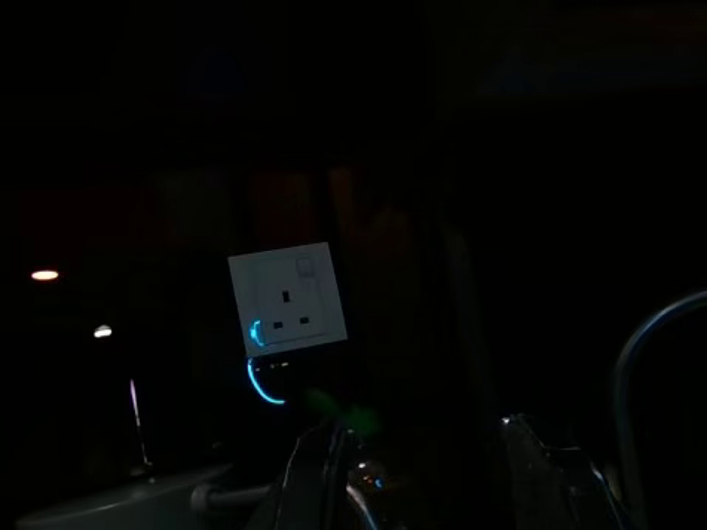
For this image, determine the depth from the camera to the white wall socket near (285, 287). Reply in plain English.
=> 49.8 cm from the camera.
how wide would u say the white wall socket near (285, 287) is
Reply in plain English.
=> 8.3 cm wide.
